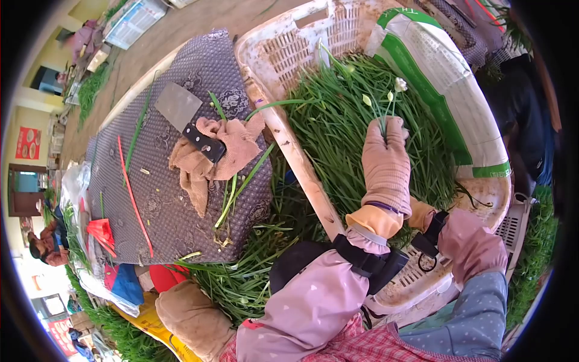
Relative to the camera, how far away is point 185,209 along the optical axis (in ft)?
1.01

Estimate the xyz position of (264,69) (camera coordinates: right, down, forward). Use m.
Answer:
(-0.051, -0.290, 0.442)

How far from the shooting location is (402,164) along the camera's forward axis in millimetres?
188

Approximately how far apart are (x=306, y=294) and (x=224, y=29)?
0.55 metres

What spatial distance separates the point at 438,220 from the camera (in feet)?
0.86

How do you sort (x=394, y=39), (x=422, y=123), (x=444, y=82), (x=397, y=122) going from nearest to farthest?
(x=397, y=122) < (x=444, y=82) < (x=394, y=39) < (x=422, y=123)

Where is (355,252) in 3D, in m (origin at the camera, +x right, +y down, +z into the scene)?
(0.081, 0.086, 0.186)

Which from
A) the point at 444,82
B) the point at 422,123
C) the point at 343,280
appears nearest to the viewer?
the point at 343,280

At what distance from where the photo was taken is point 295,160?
0.945ft

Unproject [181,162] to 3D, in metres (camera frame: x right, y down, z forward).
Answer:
(-0.159, -0.022, 0.259)

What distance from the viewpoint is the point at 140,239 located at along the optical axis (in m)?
0.34

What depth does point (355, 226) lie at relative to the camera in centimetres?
19.6

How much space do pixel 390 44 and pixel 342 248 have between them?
1.885ft

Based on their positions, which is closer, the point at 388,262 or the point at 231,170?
the point at 388,262

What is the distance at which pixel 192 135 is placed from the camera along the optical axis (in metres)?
0.27

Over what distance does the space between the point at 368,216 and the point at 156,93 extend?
0.49 metres

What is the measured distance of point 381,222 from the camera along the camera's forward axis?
17.8cm

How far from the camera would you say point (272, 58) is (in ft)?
1.38

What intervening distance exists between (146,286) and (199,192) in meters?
1.25

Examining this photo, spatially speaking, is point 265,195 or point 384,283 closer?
point 384,283

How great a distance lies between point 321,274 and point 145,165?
1.314 feet

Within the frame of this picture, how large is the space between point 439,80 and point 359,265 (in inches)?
18.63
